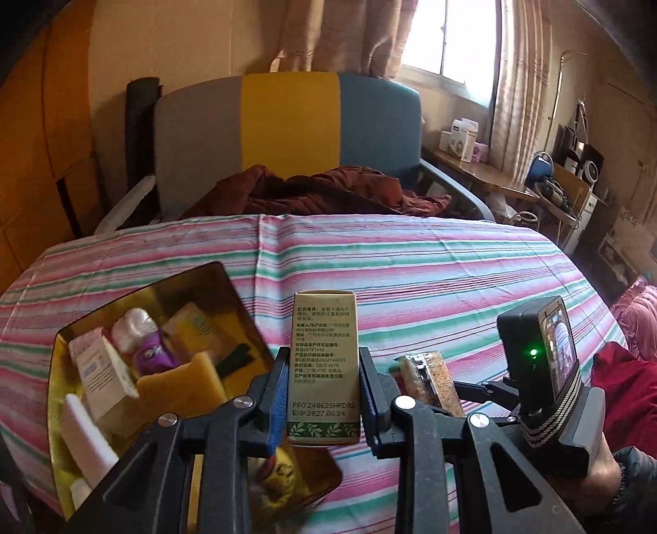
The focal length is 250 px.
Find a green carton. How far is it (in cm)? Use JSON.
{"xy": [324, 364], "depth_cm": 10.4}
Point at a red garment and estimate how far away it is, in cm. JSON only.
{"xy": [329, 193], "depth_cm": 58.2}
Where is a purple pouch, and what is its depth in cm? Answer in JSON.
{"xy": [152, 353], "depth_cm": 21.7}
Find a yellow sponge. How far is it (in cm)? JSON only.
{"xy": [180, 385], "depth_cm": 17.1}
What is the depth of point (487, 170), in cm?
104.3
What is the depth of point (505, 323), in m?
0.113
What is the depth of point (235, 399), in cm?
7.8
